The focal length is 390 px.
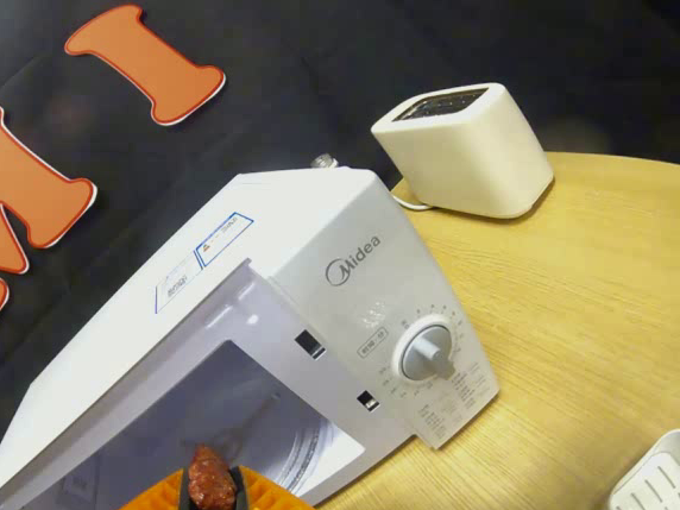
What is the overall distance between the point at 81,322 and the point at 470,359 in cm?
62.0

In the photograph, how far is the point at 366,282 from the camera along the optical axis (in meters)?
0.20

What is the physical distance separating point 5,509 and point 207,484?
26.1cm

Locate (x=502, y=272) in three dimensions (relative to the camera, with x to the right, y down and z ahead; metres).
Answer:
(0.199, 0.016, 0.429)

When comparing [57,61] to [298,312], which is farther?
[57,61]

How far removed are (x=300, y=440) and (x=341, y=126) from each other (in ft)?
2.00

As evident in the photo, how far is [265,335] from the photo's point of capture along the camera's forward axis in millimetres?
198

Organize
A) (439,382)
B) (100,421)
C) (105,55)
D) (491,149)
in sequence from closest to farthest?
(100,421), (439,382), (491,149), (105,55)

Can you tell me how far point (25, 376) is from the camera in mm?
496

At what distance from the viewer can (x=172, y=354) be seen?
177 mm

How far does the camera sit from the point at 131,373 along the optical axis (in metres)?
0.17

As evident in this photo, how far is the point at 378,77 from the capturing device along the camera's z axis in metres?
0.72

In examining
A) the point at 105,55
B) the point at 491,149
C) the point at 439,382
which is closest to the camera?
the point at 439,382

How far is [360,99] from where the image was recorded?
708 mm

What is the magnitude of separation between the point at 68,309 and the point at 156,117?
416 millimetres

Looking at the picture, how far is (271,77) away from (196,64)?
0.443 feet

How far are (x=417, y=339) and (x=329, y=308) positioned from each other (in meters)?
0.07

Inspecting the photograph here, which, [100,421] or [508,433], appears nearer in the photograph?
[100,421]

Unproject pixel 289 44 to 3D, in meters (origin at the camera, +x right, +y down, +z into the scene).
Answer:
(-0.052, -0.456, 0.624)

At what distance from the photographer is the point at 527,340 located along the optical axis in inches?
13.34

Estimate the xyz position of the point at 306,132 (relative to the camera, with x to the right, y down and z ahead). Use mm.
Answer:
(-47, -255, 671)

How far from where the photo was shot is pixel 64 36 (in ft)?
1.41
